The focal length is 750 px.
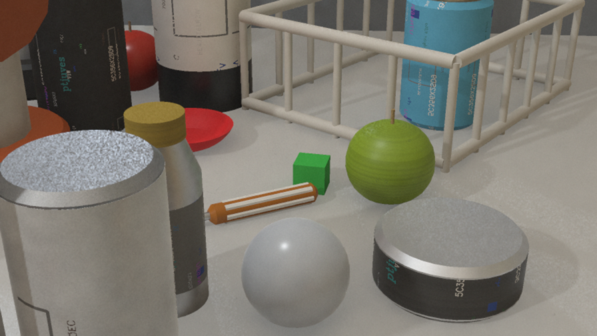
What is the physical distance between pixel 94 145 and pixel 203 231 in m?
0.11

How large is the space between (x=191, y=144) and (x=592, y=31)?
0.57m

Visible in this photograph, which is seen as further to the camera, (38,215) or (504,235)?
(504,235)

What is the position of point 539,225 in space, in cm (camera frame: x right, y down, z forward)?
(15.9, 3.8, 49.1)

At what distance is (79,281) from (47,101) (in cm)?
35.6

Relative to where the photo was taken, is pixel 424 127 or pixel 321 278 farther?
pixel 424 127

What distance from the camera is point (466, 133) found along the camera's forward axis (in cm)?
63.2

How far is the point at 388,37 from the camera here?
83.8 cm

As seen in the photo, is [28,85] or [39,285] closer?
[39,285]

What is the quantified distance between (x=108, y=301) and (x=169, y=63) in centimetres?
40.2

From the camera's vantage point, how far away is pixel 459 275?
380mm

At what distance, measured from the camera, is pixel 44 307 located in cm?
28.5

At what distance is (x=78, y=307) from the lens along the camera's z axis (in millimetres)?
283

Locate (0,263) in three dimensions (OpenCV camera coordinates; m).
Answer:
(-0.179, 0.057, 0.447)

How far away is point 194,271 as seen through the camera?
0.40m

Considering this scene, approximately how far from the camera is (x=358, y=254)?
0.46 meters

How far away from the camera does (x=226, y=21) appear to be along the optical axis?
64.1cm
